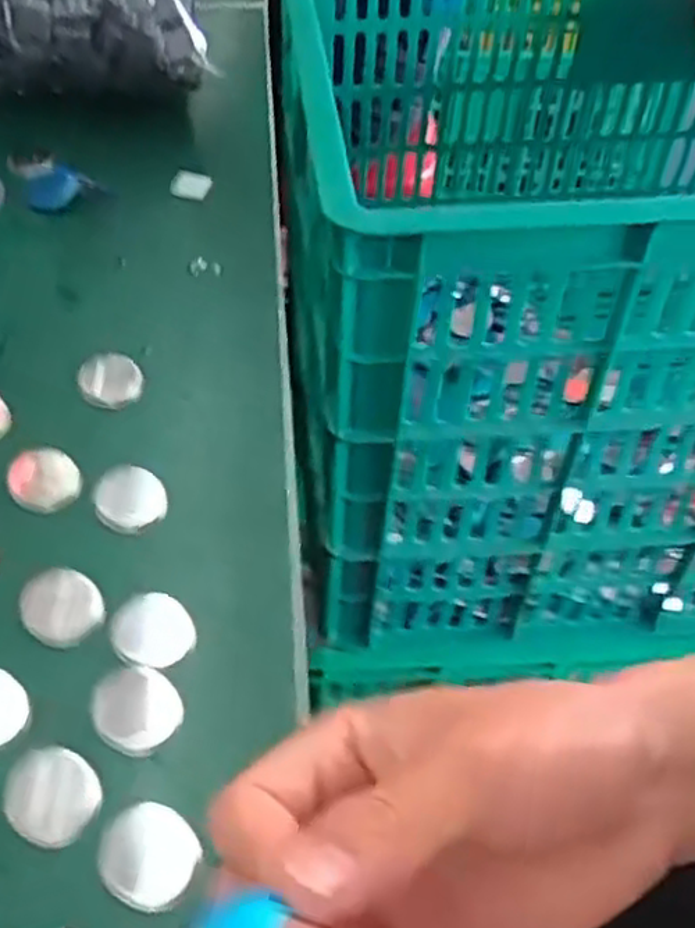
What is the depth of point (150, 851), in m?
0.298
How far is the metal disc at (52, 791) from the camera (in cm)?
31.3
